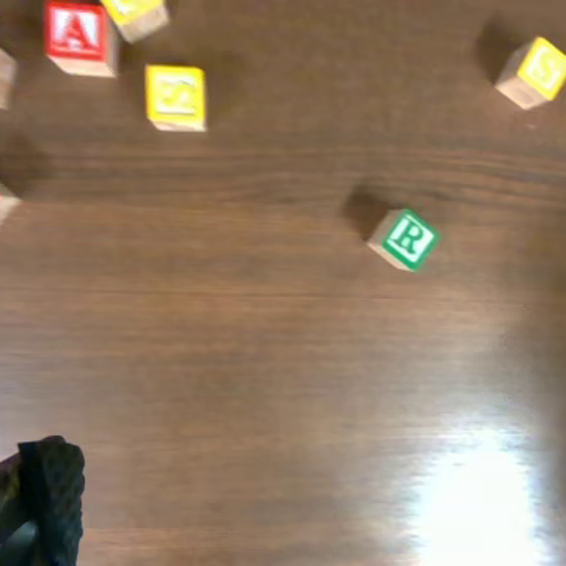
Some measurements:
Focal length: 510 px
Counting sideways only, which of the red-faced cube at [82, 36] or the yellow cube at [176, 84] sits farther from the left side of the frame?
the yellow cube
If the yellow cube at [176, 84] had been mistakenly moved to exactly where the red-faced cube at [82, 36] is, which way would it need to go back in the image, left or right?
right
